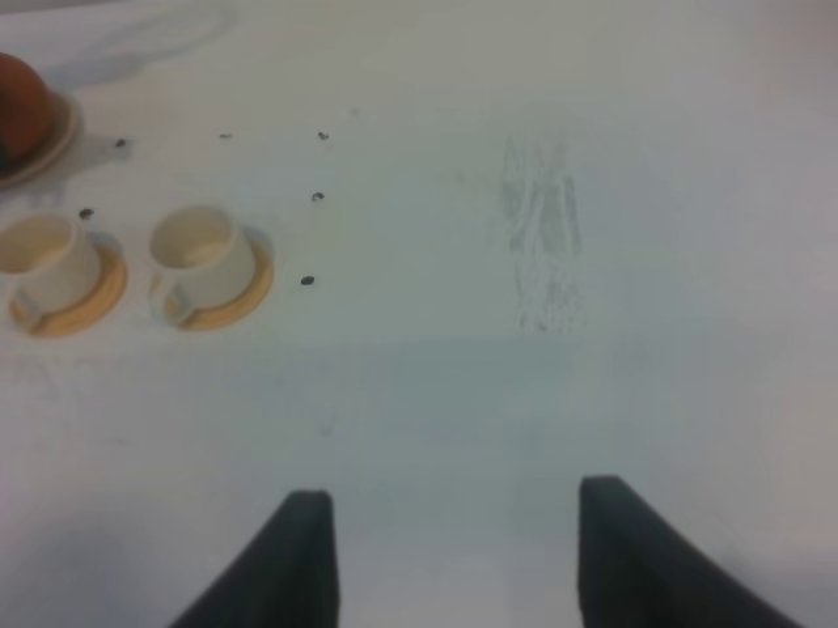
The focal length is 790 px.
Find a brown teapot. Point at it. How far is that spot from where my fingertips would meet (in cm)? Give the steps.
Where the fingertips would meet: pixel (447, 522), depth ≈ 12.0 cm
Brown teapot: pixel (24, 94), depth ≈ 55.2 cm
Forward = object depth - fingertip depth = 55.2 - 12.0 = 43.2 cm
Right of the fingertips ≈ -27.6 cm
Down from the fingertips ≈ -18.7 cm
Straight-line distance = √(forward² + right² + down²) = √(43.2² + (-27.6)² + (-18.7)²) = 54.6 cm
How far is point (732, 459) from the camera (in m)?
0.372
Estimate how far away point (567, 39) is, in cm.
59.5
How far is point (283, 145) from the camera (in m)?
0.559
